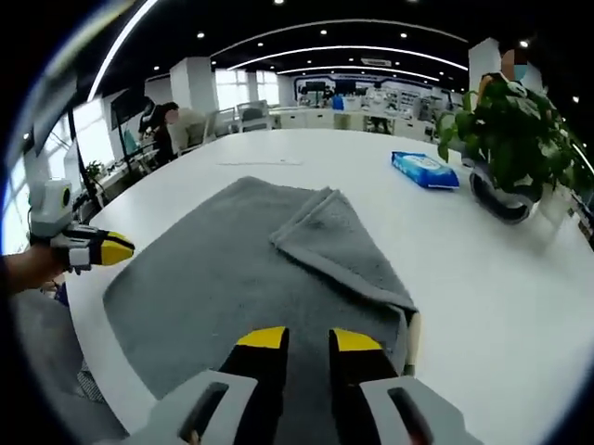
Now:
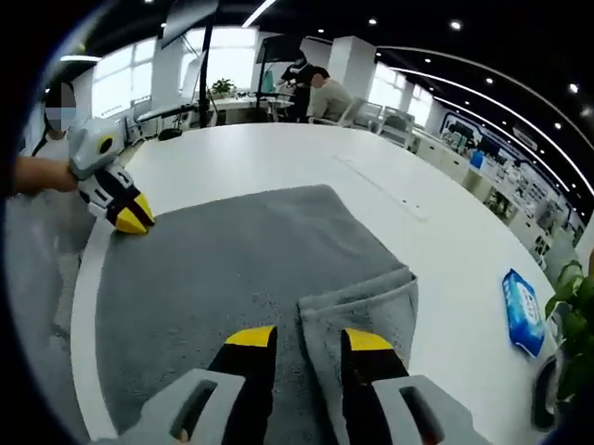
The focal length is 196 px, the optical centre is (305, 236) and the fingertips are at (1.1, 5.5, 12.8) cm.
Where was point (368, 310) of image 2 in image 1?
[316, 218]
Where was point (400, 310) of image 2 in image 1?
[338, 207]
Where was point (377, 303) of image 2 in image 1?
[318, 211]
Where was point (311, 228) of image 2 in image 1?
[253, 204]
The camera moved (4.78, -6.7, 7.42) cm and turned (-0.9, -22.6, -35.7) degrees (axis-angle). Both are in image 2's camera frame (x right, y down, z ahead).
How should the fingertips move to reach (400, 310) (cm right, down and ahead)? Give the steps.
In image 1: (338, 207)
Lens distortion: too large to triangulate
Estimated depth ≈ 16.4 cm
Right of the camera ≈ 9.2 cm
Down from the camera ≈ 7.1 cm
Offset = (right, down, depth) - fingertips = (9.2, 7.1, 16.4) - (1.1, 5.5, 12.8) = (8.1, 1.6, 3.6) cm
Would closing now pinch that exact spot? no
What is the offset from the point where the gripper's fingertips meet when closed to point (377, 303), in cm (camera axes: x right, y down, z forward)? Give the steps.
In image 1: (318, 211)
Lens distortion: too large to triangulate
Estimated depth ≈ 16.6 cm
Right of the camera ≈ 6.7 cm
Down from the camera ≈ 6.2 cm
Offset = (right, down, depth) - fingertips = (6.7, 6.2, 16.6) - (1.1, 5.5, 12.8) = (5.6, 0.7, 3.8) cm
Would closing now pinch that exact spot? no
